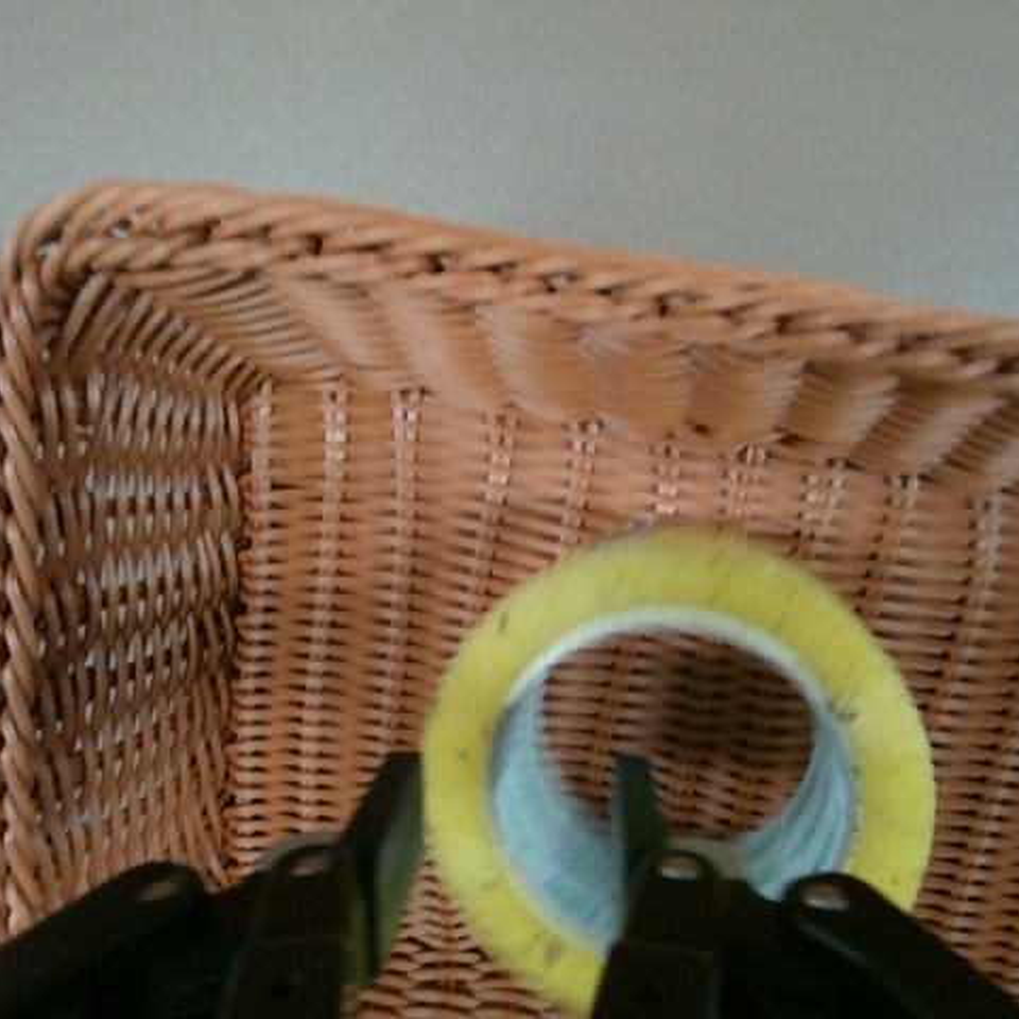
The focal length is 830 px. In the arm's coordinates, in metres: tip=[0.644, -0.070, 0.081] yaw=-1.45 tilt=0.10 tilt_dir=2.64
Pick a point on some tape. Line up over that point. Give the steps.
Tape: at (525, 858)
Where the gripper would land: (528, 771)
Gap right in the image ≈ 0.000 m
Gap up in the image ≈ -0.014 m
Image right, in the arm's axes = (cos(yaw), sin(yaw)) = (cos(-1.45), sin(-1.45)) = (0.121, -0.993)
Image up, in the arm's axes = (-sin(yaw), cos(yaw)) = (0.993, 0.121)
Move = gap right × image right + gap up × image up = 0.000 × (0.121, -0.993) + (-0.014) × (0.993, 0.121) = (-0.014, -0.002) m
New position = tip + move = (0.644, -0.070) + (-0.014, -0.002) = (0.630, -0.072) m
Distance to move = √((-0.014)² + (-0.002)²) = 0.014 m
Lined up before moving (within 0.02 m)? 0.014 < 0.02, so yes
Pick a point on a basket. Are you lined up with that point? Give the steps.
Basket: at (285, 434)
Where the gripper would land: (528, 771)
Gap right in the image ≈ -0.071 m
Gap up in the image ≈ 0.075 m
Image right, in the arm's axes = (cos(yaw), sin(yaw)) = (cos(-1.45), sin(-1.45)) = (0.121, -0.993)
Image up, in the arm's axes = (-sin(yaw), cos(yaw)) = (0.993, 0.121)
Move = gap right × image right + gap up × image up = -0.071 × (0.121, -0.993) + 0.075 × (0.993, 0.121) = (0.066, 0.080) m
New position = tip + move = (0.644, -0.070) + (0.066, 0.080) = (0.710, 0.010) m
Distance to move = √(0.066² + 0.080²) = 0.104 m
Lined up (within 0.02 m)? 0.104 ≥ 0.02, so no
